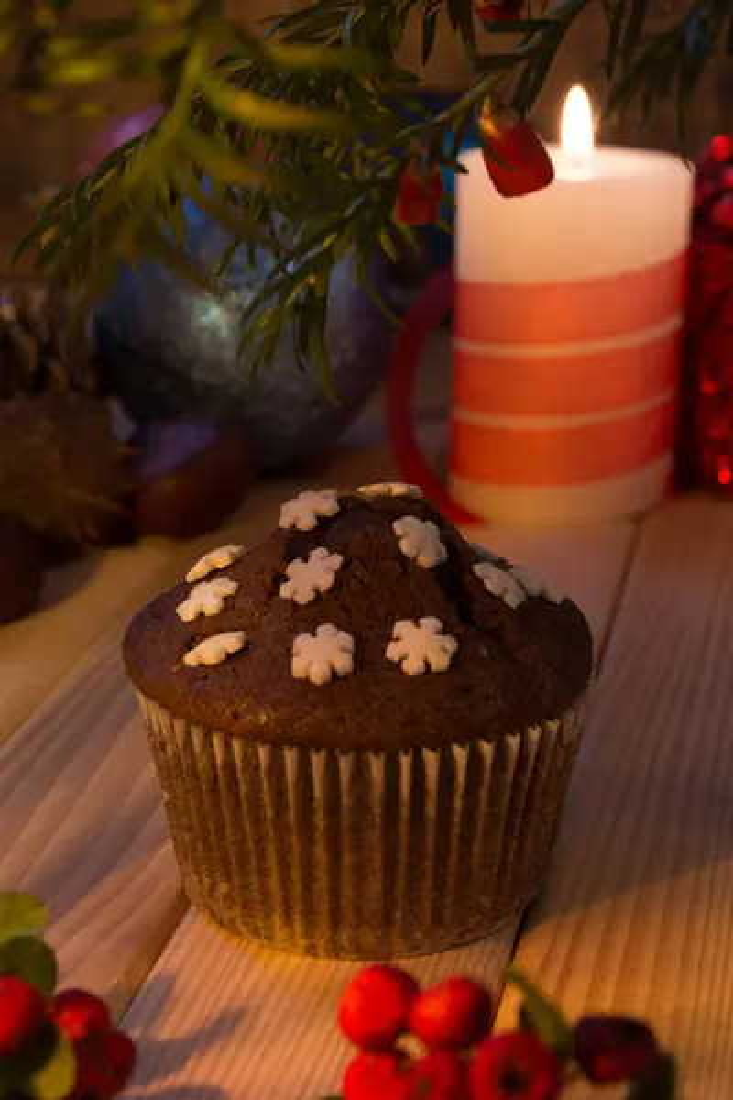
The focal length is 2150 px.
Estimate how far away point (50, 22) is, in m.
0.234
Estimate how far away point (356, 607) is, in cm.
34.2
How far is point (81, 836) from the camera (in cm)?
37.6
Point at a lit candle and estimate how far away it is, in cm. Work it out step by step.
Location: (570, 334)
Endpoints: (545, 521), (581, 88)
Span in pixels = sqrt((581 - 545)**2 + (521 - 88)**2) = 434 px
True span ~ 10.2 cm
Depth = focal length * true span / span in pixels = 2150 * 10.2 / 434 = 50.5 cm
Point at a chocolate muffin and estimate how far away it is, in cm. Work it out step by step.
Location: (360, 726)
Endpoints: (327, 492), (396, 954)
Span in pixels = sqrt((396 - 327)**2 + (954 - 492)**2) = 467 px
True span ~ 7.4 cm
Depth = focal length * true span / span in pixels = 2150 * 7.4 / 467 = 34.1 cm
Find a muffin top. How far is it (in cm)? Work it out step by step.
Location: (361, 631)
Endpoints: (127, 631), (589, 635)
Span in pixels = sqrt((589 - 127)**2 + (635 - 631)**2) = 462 px
True span ~ 7.3 cm
Depth = focal length * true span / span in pixels = 2150 * 7.3 / 462 = 34.0 cm
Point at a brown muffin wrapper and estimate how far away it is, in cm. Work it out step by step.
Location: (363, 836)
Endpoints: (173, 833), (554, 836)
Span in pixels = sqrt((554 - 173)**2 + (836 - 833)**2) = 381 px
True span ~ 6.1 cm
Depth = focal length * true span / span in pixels = 2150 * 6.1 / 381 = 34.4 cm
